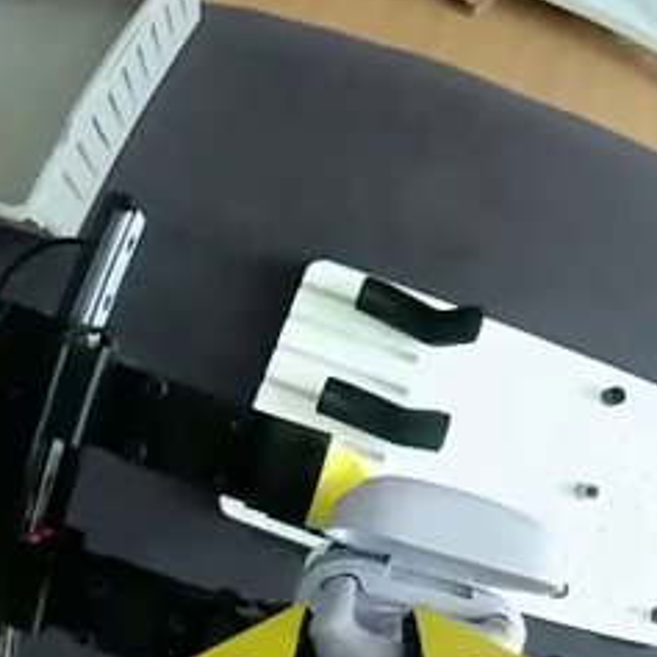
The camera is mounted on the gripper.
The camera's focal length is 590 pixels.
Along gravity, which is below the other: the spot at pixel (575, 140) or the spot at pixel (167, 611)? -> spot at pixel (575, 140)
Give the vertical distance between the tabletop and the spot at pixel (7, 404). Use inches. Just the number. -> 9
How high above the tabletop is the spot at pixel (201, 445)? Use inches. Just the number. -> 8
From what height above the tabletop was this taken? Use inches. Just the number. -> 13
